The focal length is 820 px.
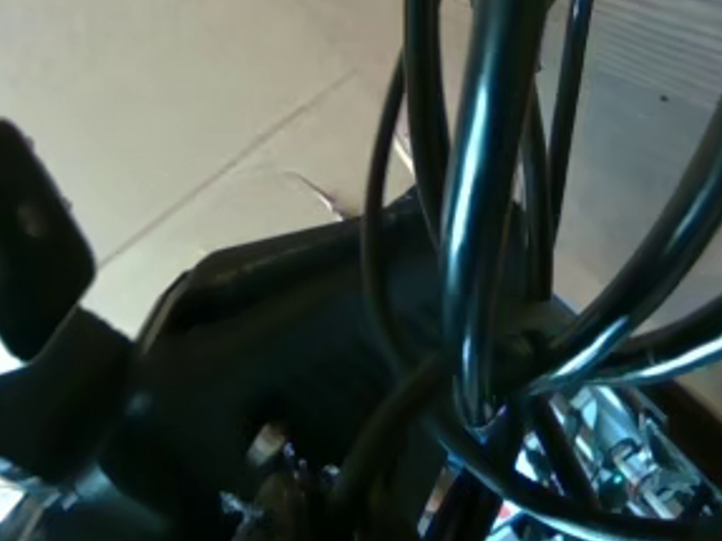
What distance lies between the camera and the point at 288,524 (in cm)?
7.9

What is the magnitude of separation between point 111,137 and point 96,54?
83 mm

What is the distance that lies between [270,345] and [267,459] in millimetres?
23

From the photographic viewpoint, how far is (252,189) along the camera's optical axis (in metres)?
0.860

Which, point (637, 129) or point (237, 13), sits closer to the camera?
point (637, 129)

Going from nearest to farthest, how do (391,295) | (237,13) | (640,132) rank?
(391,295)
(640,132)
(237,13)

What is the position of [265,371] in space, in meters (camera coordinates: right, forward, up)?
(-0.019, 0.160, -0.019)

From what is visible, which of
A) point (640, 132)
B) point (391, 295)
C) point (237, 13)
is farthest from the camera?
point (237, 13)

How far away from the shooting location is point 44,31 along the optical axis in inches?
29.63

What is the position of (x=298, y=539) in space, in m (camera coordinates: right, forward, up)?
(-0.006, 0.077, -0.025)

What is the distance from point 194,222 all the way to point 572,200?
56.9 cm

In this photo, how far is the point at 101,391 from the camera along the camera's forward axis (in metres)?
0.178

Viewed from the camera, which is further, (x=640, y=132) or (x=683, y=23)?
(x=640, y=132)

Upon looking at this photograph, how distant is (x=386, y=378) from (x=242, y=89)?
2.291 ft

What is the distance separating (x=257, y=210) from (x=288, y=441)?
2.359 ft

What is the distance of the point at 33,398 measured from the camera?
0.168 metres

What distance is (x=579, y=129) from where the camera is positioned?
28.0cm

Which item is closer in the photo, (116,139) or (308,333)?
(308,333)

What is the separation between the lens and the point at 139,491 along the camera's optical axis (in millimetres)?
153

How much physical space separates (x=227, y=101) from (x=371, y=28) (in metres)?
0.377

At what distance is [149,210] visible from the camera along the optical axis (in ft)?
2.775

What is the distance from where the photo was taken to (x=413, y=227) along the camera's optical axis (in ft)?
0.544

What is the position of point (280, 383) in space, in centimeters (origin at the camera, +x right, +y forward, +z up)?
(-1.6, 16.1, -2.2)
